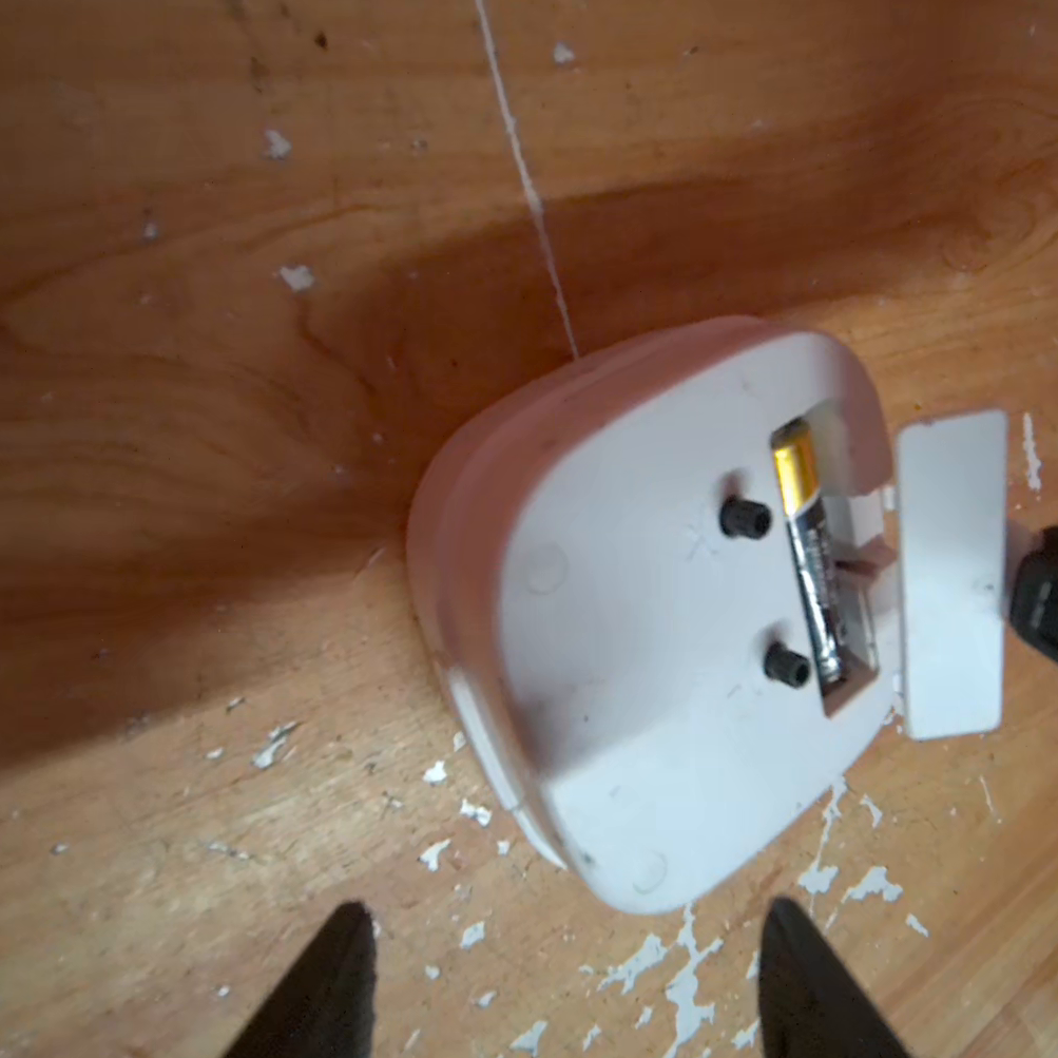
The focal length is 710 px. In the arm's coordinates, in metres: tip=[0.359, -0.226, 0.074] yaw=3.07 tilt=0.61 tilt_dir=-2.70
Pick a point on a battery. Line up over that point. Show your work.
Battery: pixel (815, 559)
Spot straight below the gripper: (425, 766)
Gap right in the picture ≈ 0.063 m
Gap up in the picture ≈ 0.039 m
Picture right, in the arm's axes = (cos(yaw), sin(yaw)) = (cos(3.07), sin(3.07)) = (-0.997, 0.072)
Picture up, in the arm's axes = (-sin(yaw), cos(yaw)) = (-0.072, -0.997)
Move = gap right × picture right + gap up × picture up = 0.063 × (-0.997, 0.072) + 0.039 × (-0.072, -0.997) = (-0.066, -0.034) m
Target = tip + move = (0.359, -0.226) + (-0.066, -0.034) = (0.293, -0.260) m
Distance to move = √((-0.066)² + (-0.034)²) = 0.074 m
Lined up already (within 0.02 m)? 0.074 ≥ 0.02, so no
